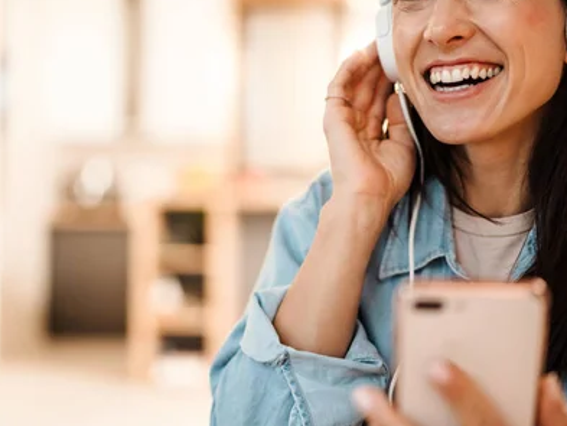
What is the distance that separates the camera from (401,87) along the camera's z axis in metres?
1.14

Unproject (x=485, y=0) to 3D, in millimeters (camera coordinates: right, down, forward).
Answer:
(236, -248, 990)

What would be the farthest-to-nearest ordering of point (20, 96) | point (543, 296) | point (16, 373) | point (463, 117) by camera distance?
point (20, 96)
point (16, 373)
point (463, 117)
point (543, 296)

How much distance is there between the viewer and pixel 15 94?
18.4ft

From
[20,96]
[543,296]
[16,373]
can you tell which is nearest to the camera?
[543,296]

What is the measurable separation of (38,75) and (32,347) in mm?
1875

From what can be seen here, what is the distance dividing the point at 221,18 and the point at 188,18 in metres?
0.25

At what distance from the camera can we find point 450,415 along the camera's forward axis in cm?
65

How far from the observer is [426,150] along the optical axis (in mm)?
1146

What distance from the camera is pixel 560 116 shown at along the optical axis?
1086 mm

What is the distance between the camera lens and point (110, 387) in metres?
4.30

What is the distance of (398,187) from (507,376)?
477 mm

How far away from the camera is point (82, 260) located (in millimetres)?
5884

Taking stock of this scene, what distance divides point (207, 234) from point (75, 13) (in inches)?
97.1

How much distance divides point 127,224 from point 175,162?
0.67 metres

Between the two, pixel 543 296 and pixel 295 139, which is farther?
pixel 295 139

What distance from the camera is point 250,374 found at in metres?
0.98

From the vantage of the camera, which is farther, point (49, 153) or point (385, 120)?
point (49, 153)

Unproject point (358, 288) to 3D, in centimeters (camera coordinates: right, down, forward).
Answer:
(9, 9, 99)

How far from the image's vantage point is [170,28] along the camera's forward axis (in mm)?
6401

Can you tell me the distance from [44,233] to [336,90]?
502cm

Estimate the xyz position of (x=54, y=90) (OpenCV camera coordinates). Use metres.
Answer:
(-1.67, -0.89, 6.16)
